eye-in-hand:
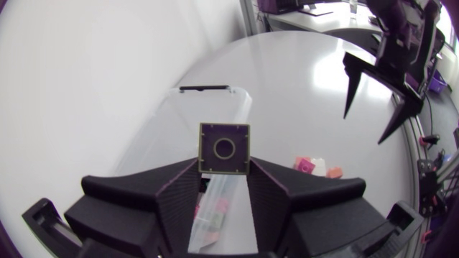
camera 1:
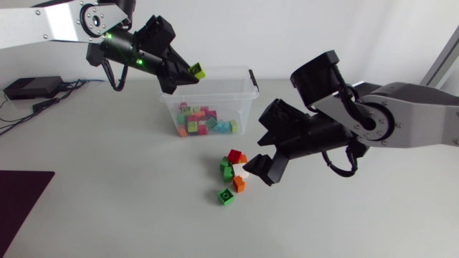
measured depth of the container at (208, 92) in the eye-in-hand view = 11.6 inches.
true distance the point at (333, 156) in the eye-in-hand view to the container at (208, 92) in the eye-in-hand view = 12.5 inches.
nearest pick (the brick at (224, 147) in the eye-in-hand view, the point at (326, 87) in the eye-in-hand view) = The brick at (224, 147) in the eye-in-hand view.
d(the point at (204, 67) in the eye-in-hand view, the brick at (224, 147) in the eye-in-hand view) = 27.4 inches.
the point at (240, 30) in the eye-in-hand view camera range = 48.8 inches.
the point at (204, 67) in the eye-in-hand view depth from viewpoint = 28.2 inches.
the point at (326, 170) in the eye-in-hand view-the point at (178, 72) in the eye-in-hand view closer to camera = The point at (326, 170) in the eye-in-hand view.
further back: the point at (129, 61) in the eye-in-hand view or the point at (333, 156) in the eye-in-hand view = The point at (129, 61) in the eye-in-hand view.
